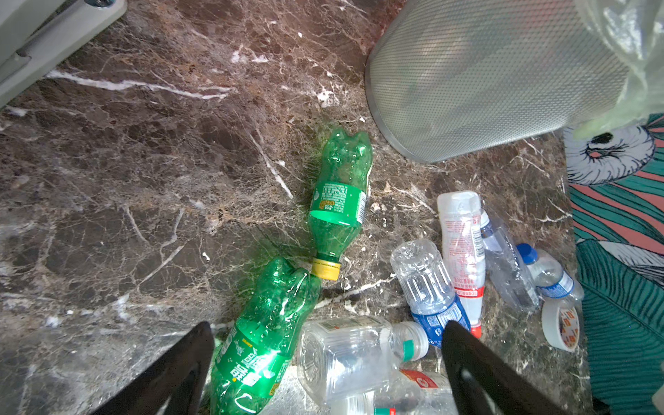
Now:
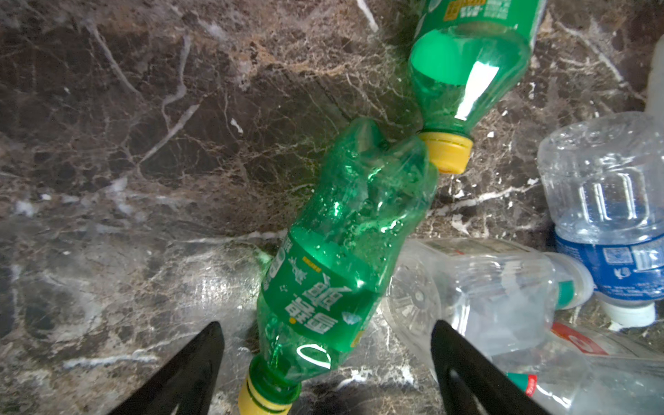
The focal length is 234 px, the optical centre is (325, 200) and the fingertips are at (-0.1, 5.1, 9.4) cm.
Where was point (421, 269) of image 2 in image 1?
[317, 341]
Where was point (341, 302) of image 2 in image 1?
[263, 364]
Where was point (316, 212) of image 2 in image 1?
[253, 309]
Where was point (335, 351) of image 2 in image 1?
[260, 398]
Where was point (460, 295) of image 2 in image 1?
[331, 355]
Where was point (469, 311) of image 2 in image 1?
[337, 364]
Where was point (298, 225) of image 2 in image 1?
[241, 319]
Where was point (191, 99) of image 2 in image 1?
[179, 242]
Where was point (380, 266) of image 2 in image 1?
[286, 340]
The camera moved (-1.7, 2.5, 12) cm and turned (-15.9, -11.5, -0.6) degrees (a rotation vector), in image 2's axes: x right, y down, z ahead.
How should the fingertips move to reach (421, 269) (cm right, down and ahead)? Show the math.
Match in image 1: (317, 341)
Lens distortion: small
Corrected for the turn = (317, 341) rotated by (15.9, 11.5, 0.6) degrees = (362, 265)
Shift in x = 362 - 421 = -59 px
Pixels from centre = 362 - 325 = 37 px
Depth = (focal length × move right - pixels from centre × move ahead) / shift = (234 × (-1.7) - 37 × 12) / (-59) = (-397.8 - 444) / (-59) = -841.8 / (-59) = 14.3 cm
Right of the camera ≈ 5.9 cm
Down from the camera ≈ 4.0 cm
From the fingertips = (right, down, depth) - fingertips = (5.9, 4.0, 14.3) - (-0.1, 5.1, 9.4) = (6.0, -1.1, 4.9) cm
Between the fingers? no
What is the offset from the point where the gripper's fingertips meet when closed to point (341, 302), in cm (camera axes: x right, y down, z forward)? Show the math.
Match in image 1: (263, 364)
Lens distortion: small
Corrected for the turn = (263, 364) rotated by (15.9, 11.5, 0.6) degrees = (315, 278)
Shift in x = 315 - 341 = -26 px
Pixels from centre = 315 - 325 = -10 px
Depth = (focal length × move right - pixels from centre × move ahead) / shift = (234 × (-1.7) - (-10) × 12) / (-26) = (-397.8 - (-120)) / (-26) = -277.8 / (-26) = 10.7 cm
Right of the camera ≈ 0.8 cm
Down from the camera ≈ 4.4 cm
From the fingertips = (right, down, depth) - fingertips = (0.8, 4.4, 10.7) - (-0.1, 5.1, 9.4) = (0.9, -0.7, 1.3) cm
Between the fingers? maybe
